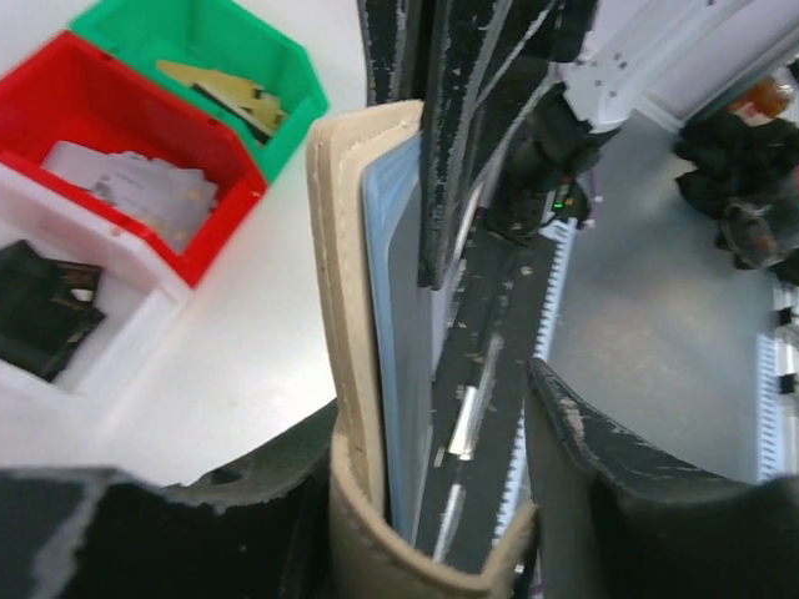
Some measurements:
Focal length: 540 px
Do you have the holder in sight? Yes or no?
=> Yes
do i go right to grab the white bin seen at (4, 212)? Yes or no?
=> No
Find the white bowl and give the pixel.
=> This image doesn't seem to have a white bowl in it.
